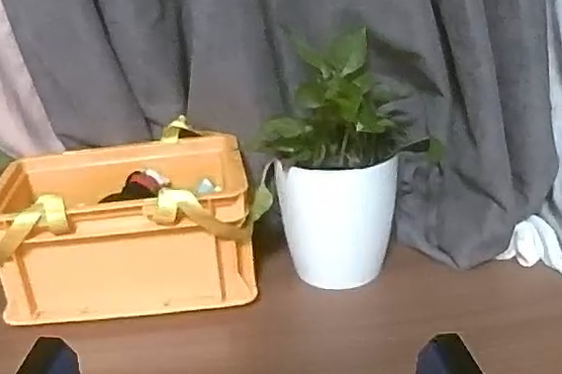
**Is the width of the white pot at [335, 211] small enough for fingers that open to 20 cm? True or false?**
true

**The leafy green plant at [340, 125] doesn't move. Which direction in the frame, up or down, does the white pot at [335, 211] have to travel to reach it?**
up

